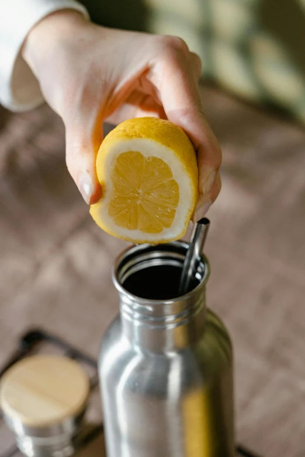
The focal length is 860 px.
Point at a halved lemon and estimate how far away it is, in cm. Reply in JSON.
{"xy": [146, 181], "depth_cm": 48.7}
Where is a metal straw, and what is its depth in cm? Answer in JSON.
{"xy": [193, 254], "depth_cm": 49.3}
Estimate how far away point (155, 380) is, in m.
0.502
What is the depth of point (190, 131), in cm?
51.5
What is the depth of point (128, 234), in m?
0.504
